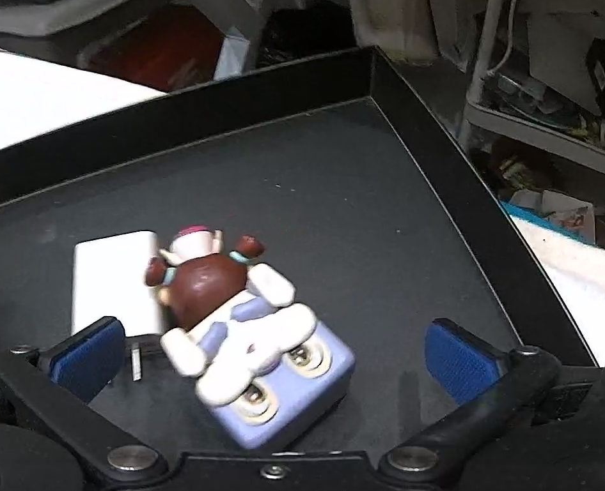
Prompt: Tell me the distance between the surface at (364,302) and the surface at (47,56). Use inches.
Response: ~16.1 in

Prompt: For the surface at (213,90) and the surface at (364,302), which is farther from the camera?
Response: the surface at (213,90)

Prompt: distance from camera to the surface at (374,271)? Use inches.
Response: ~7.5 in

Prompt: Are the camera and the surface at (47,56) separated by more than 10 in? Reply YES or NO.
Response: YES

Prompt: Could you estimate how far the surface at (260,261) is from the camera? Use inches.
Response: ~7.7 in

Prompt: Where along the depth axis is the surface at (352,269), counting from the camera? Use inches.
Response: ~7.6 in

